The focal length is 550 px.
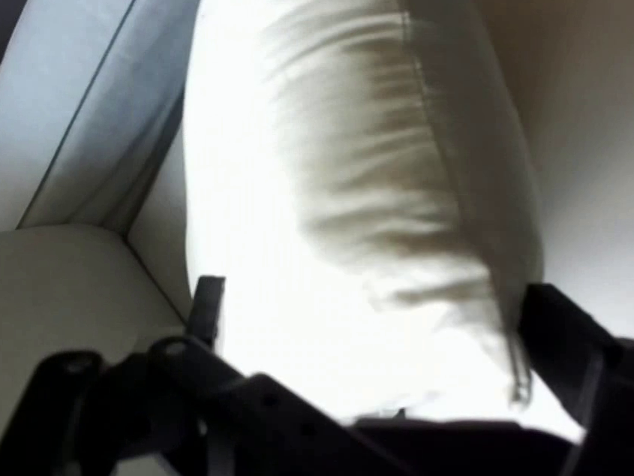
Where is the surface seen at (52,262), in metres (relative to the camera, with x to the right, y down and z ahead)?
(-0.292, 0.027, 0.581)

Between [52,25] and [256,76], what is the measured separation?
57.4 cm

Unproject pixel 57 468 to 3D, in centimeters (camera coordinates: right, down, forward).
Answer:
(-3.8, 3.4, 7.7)

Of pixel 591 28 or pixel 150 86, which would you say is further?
pixel 150 86

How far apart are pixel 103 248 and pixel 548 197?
0.511 meters

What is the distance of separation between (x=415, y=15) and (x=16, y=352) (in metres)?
0.446

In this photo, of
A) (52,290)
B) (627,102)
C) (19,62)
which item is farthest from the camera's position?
(19,62)

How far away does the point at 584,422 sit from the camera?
0.447 ft

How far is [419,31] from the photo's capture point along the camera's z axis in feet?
0.609

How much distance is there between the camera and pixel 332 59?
184mm

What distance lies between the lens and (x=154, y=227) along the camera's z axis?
67.1cm

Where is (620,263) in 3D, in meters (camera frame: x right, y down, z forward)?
(0.142, 0.012, 0.278)

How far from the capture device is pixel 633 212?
0.906ft

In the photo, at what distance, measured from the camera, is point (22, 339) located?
479mm

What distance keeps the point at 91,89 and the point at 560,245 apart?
0.519m

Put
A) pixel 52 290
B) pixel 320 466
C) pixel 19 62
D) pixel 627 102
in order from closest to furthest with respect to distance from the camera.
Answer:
pixel 320 466 < pixel 627 102 < pixel 52 290 < pixel 19 62

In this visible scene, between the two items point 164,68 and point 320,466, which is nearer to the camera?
point 320,466

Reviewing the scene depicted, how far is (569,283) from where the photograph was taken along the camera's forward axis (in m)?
0.290

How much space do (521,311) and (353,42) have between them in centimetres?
9.8

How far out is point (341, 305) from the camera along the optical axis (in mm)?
163

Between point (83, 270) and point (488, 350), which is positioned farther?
point (83, 270)

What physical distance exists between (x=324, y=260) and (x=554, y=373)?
6.7cm

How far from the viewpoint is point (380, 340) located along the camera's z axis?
6.23 inches
